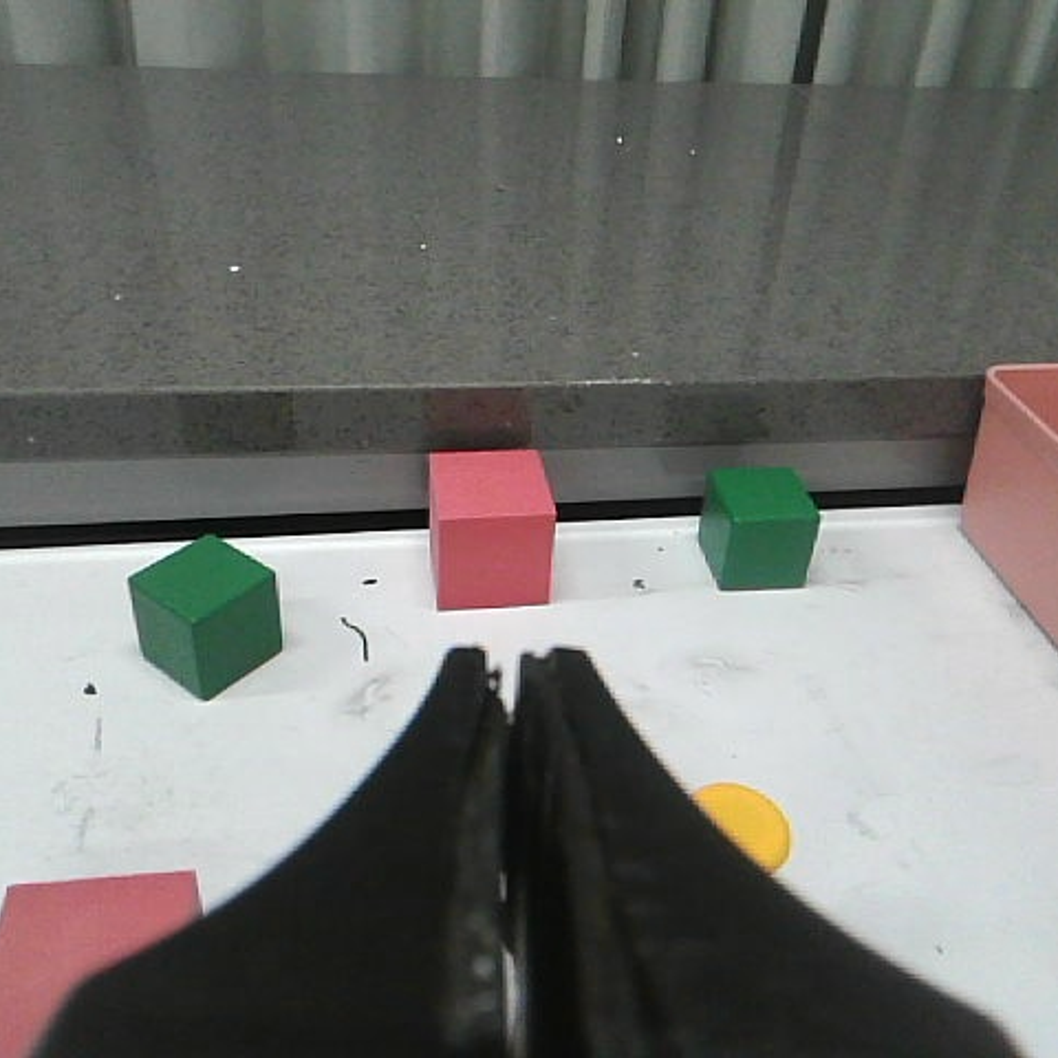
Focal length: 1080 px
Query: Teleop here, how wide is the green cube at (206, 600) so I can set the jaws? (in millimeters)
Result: 74
